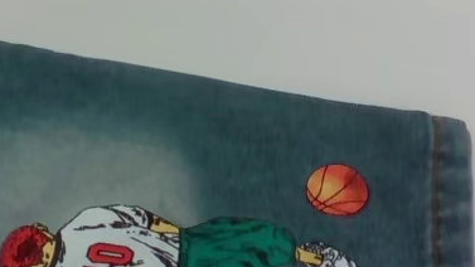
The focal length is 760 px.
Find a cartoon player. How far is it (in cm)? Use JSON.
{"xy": [122, 266], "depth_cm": 34.0}
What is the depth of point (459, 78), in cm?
38.8
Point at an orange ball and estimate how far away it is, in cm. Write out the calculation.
Pixel: (335, 187)
Endpoints: (306, 190), (368, 190)
Span in the image = 368 - 306 = 62 px
True span ≈ 2.7 cm
Depth = focal length × true span / span in the image = 760 × 2.7 / 62 = 33.1 cm
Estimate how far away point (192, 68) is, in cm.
41.6
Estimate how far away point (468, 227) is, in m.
0.329
